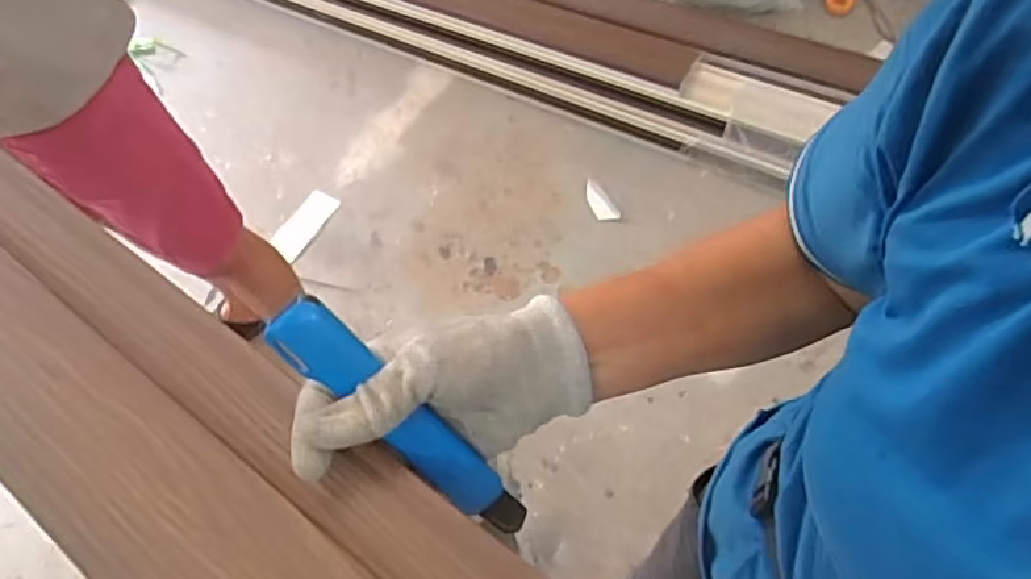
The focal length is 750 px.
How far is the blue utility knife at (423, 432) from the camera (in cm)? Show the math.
Edge pixels: (283, 312), (517, 533)
True size parallel to the image plane ≈ 15.6 cm
Size in pixels = √((517 − 283)² + (533 − 312)²) = 322 px
Distance from the camera = focal length × true size ÷ size in pixels = 750 × 15.6 ÷ 322 = 36.3 cm
